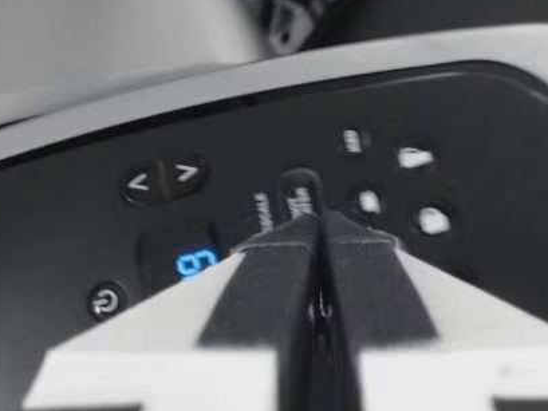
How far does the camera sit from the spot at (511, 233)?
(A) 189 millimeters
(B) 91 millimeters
(A) 189 millimeters
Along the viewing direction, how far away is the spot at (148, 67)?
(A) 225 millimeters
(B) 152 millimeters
(A) 225 millimeters
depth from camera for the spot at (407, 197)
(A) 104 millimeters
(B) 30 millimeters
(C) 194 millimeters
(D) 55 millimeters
(C) 194 millimeters
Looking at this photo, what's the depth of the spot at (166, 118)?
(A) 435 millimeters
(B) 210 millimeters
(B) 210 millimeters
